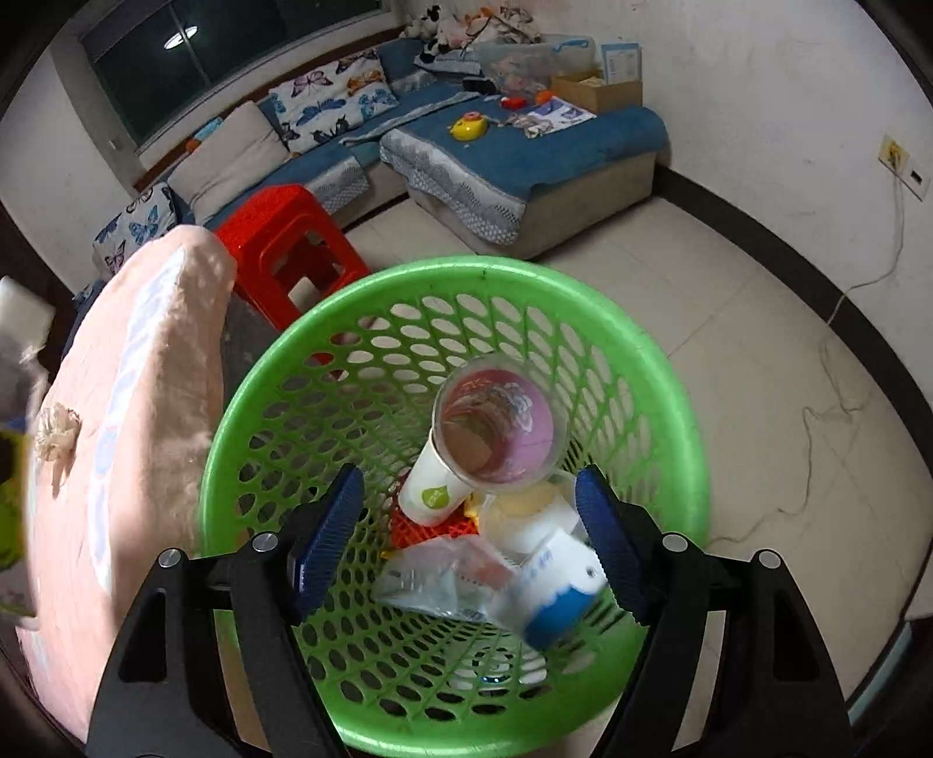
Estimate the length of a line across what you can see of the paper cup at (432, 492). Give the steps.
True size ≈ 5.5 cm
Opposite edges: (412, 467), (450, 515)
Size in the image = sqrt((450 - 412)^2 + (515 - 467)^2) = 61 px
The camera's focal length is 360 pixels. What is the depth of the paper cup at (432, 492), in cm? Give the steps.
Distance = focal length * true size / size in the image = 360 * 5.5 / 61 = 32.5 cm
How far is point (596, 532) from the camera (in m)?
0.096
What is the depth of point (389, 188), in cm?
135.3
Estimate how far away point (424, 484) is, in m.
0.301
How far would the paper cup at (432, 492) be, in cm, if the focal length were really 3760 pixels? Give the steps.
Distance = focal length * true size / size in the image = 3760 * 5.5 / 61 = 339.0 cm
